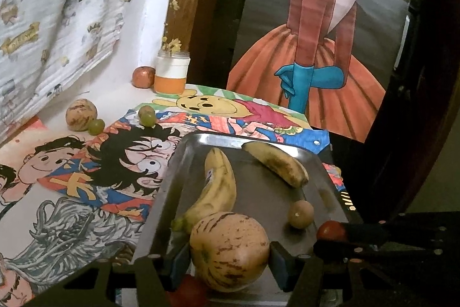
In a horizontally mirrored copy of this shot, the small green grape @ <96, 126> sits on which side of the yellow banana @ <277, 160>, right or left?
right
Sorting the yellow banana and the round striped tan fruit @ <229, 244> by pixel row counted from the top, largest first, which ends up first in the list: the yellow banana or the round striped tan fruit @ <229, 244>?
the round striped tan fruit
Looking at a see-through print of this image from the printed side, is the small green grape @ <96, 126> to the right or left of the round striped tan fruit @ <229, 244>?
left
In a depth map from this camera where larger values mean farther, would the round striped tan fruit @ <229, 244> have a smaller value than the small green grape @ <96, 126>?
yes
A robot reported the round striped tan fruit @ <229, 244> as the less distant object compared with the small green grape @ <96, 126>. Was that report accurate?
yes
